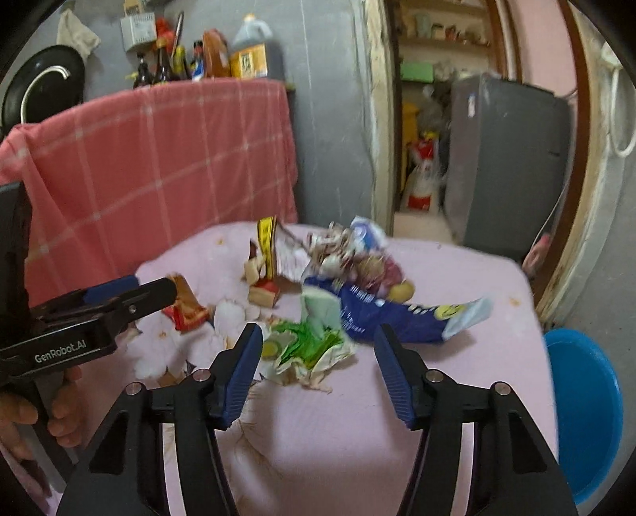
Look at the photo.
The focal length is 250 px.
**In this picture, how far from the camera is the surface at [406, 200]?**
Looking through the camera, the surface at [406, 200] is about 58.3 in away.

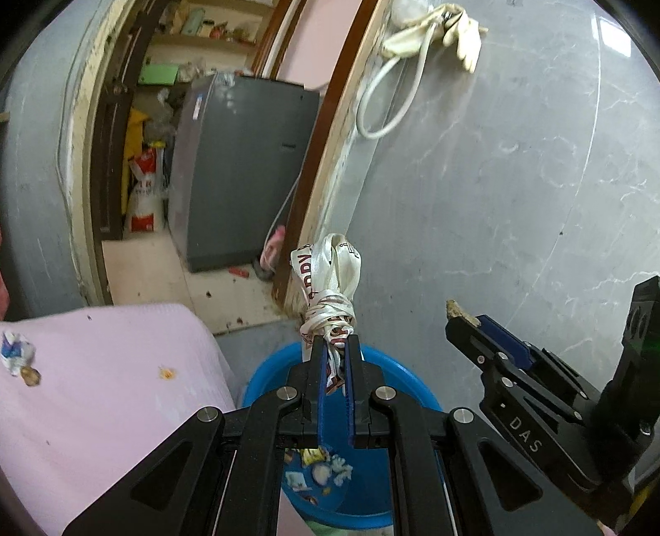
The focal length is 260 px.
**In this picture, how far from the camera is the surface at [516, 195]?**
Looking through the camera, the surface at [516, 195] is about 17.8 in away.

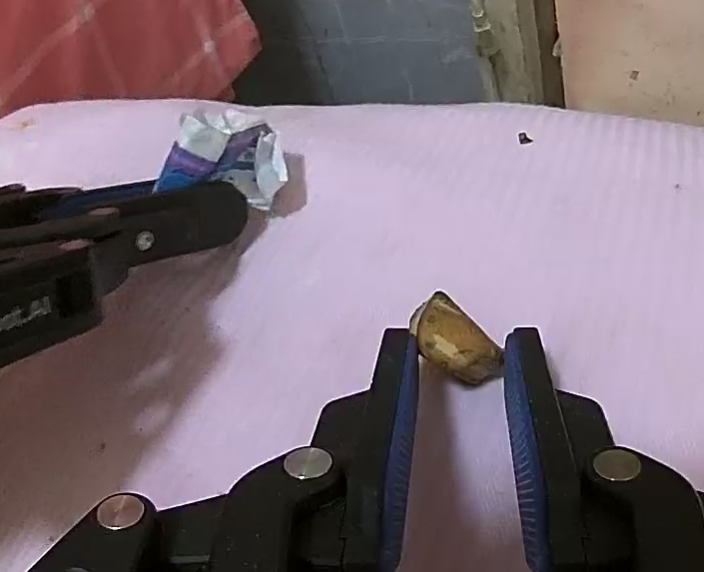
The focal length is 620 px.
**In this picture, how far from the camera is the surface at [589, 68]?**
Looking through the camera, the surface at [589, 68] is about 36.0 in away.

